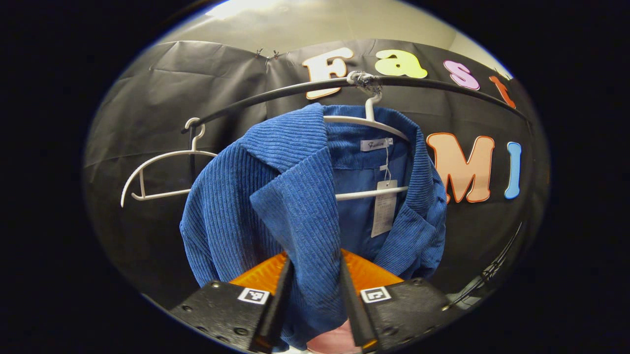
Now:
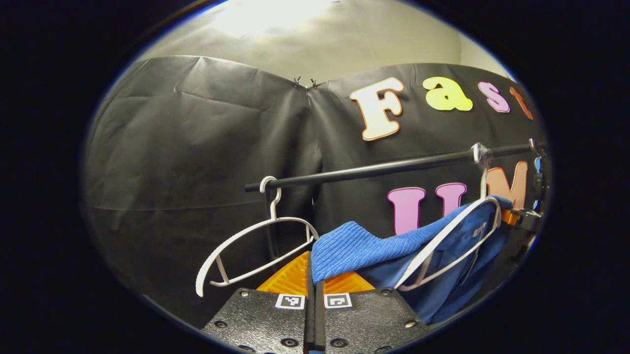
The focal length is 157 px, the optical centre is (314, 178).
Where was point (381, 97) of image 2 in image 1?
[329, 63]
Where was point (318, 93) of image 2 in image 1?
[278, 62]
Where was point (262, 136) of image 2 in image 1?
[211, 96]
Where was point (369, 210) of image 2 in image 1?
hidden
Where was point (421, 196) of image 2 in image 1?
hidden
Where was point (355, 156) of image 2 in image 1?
hidden
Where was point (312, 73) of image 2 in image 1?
[279, 47]
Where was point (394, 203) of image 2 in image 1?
hidden
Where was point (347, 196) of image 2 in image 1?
hidden
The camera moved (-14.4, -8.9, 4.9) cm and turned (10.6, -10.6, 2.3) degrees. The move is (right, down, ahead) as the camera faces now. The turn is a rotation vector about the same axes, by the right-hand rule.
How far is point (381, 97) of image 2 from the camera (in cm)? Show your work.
Same point in image 1: (329, 63)
Lens distortion: too large to triangulate
Estimated depth ≈ 58.5 cm
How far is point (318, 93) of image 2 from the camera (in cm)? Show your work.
Same point in image 1: (278, 62)
Lens distortion: too large to triangulate
Estimated depth ≈ 83.8 cm
